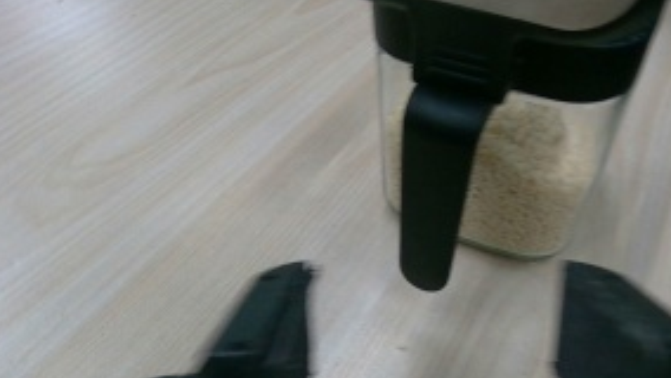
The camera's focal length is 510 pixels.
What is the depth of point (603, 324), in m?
0.082
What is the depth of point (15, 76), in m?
0.260
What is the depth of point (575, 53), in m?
0.113
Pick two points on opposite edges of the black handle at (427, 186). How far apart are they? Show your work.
Physical span ≈ 1.6 cm
Edges: (403, 180), (464, 196)
Apparent span = √((464 − 403)² + (196 − 180)²) = 63 px
